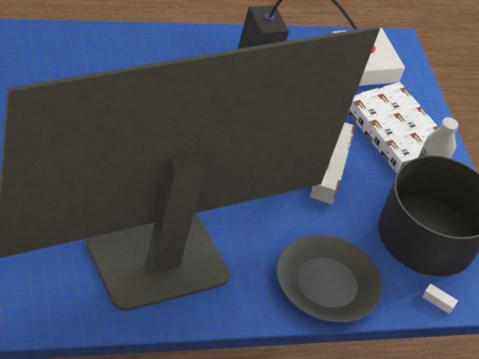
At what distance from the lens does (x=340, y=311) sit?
6.690 feet

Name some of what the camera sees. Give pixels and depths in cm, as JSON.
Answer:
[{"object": "plate", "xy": [329, 278], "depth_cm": 209.1}, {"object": "box", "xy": [334, 167], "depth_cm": 222.8}]

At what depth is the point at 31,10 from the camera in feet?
11.30

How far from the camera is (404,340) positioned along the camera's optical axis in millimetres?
2906

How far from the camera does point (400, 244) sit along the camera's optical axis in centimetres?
213.2

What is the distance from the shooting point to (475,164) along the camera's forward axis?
3388mm

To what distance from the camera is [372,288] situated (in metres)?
2.08

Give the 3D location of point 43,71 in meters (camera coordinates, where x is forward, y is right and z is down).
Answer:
(2.303, -0.386, -0.213)

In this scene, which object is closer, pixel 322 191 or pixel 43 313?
pixel 43 313

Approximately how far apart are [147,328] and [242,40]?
27.64 inches

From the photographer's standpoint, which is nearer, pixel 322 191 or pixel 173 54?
pixel 322 191

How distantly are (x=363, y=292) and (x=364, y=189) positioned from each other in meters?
0.26

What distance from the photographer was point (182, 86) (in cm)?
171.3

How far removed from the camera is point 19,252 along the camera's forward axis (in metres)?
1.84

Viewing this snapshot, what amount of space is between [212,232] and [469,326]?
1.611ft

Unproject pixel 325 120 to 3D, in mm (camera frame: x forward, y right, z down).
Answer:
(1937, 142, -99)

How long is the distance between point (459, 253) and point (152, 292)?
562 millimetres
